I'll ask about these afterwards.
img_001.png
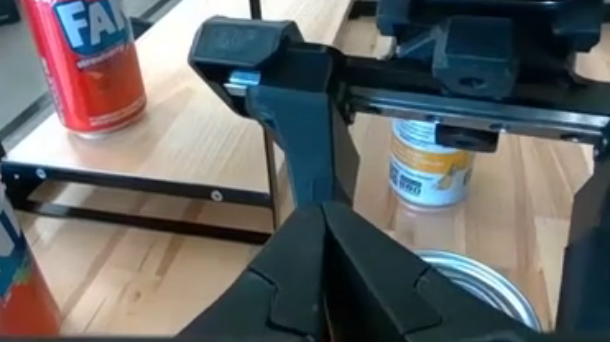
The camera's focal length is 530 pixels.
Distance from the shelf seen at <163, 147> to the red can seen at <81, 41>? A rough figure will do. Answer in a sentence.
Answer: A string stretched from the red can seen at <81, 41> to the shelf seen at <163, 147> would measure 9 cm.
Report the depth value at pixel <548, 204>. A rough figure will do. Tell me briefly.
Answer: Measured from the camera, pixel <548, 204> is 37 cm away.
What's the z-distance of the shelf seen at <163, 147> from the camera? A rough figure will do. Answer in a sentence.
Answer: The shelf seen at <163, 147> lies at roughly 37 cm from the camera.
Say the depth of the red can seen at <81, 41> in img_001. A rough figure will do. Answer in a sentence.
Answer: In camera coordinates, the red can seen at <81, 41> in img_001 has a depth of 33 cm.
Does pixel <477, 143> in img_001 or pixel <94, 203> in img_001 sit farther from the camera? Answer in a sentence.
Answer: Between pixel <477, 143> in img_001 and pixel <94, 203> in img_001, the greater distance from the camera belongs to pixel <94, 203> in img_001.
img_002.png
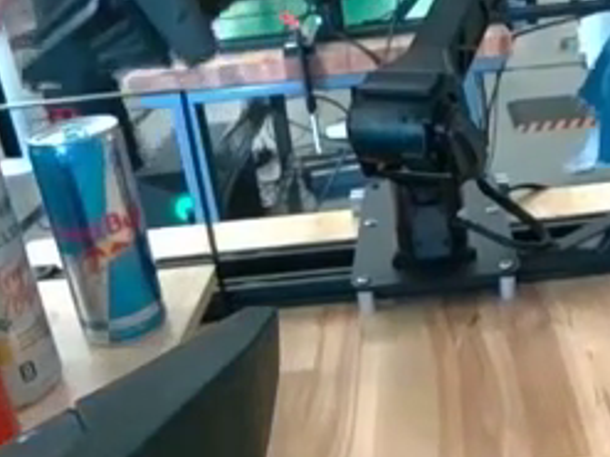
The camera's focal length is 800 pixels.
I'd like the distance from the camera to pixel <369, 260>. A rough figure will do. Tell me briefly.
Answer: Measured from the camera, pixel <369, 260> is 63 cm away.
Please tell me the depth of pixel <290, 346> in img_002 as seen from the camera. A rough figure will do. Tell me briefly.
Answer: The depth of pixel <290, 346> in img_002 is 58 cm.
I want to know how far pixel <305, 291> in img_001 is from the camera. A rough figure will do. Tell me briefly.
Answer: The depth of pixel <305, 291> in img_001 is 7 cm.
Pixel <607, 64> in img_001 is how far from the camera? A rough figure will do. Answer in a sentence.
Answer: From the lens, pixel <607, 64> in img_001 is about 53 cm away.
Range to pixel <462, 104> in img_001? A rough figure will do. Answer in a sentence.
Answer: The estimated depth of pixel <462, 104> in img_001 from the camera is 16 cm.
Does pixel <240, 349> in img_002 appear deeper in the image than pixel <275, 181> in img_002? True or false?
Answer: false
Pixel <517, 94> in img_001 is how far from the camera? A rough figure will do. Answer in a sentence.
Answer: The distance from the camera to pixel <517, 94> in img_001 is 16 cm.
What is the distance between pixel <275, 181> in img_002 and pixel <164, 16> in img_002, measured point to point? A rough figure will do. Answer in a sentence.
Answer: Pixel <164, 16> in img_002 lies at a distance from pixel <275, 181> in img_002 of about 225 cm.
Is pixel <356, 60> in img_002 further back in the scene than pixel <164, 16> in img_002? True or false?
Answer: true
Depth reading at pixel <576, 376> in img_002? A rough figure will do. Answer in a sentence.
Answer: As far as I can tell, pixel <576, 376> in img_002 is 48 cm from the camera.
